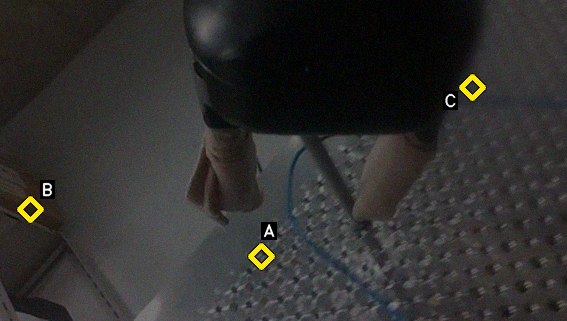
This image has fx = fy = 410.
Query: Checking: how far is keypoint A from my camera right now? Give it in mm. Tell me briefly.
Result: Keypoint A appears at a camera distance of 349 mm.
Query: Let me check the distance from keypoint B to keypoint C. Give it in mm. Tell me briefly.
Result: The 3D distance between keypoint B and keypoint C comes to 1431 mm.
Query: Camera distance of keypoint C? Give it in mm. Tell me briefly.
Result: Keypoint C appears at a camera distance of 359 mm.
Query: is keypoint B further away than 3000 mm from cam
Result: No.
